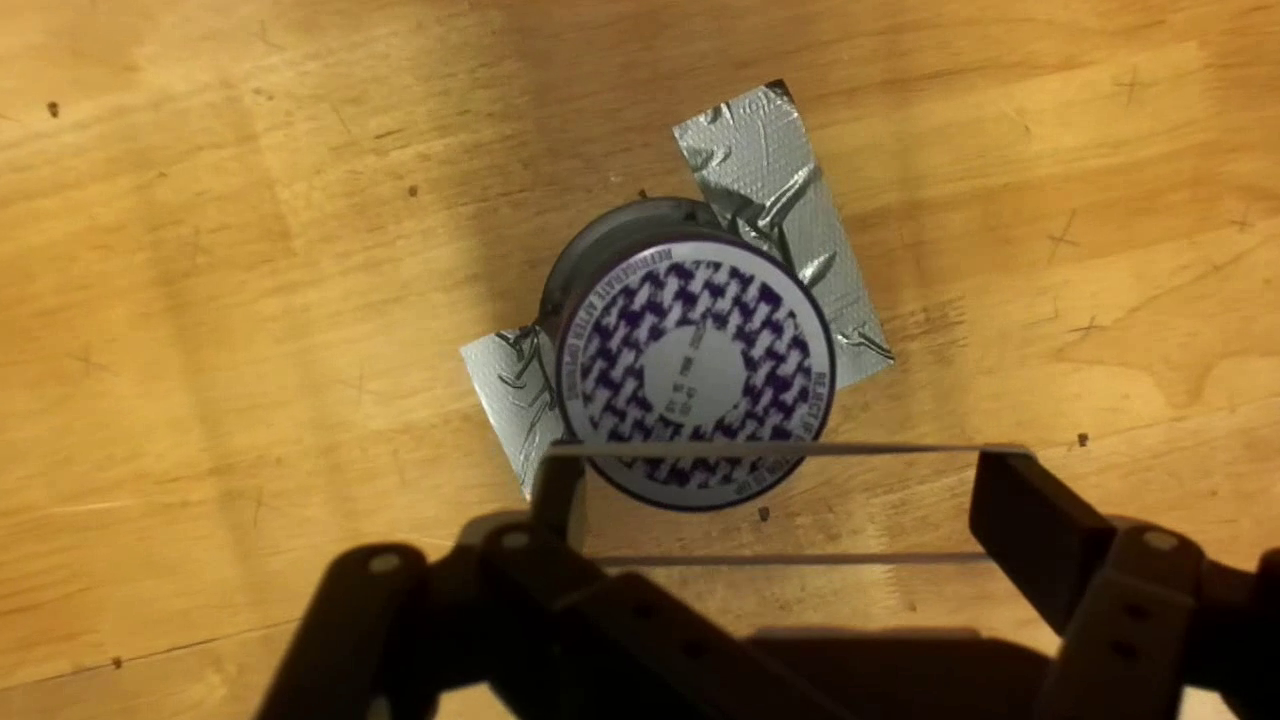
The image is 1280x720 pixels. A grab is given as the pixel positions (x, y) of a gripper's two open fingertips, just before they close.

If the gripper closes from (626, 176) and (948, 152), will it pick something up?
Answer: No

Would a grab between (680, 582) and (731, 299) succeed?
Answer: No

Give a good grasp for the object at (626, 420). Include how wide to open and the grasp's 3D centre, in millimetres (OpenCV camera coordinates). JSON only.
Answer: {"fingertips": [[543, 430], [839, 290]], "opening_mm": 88, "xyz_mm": [13, -1, 199]}

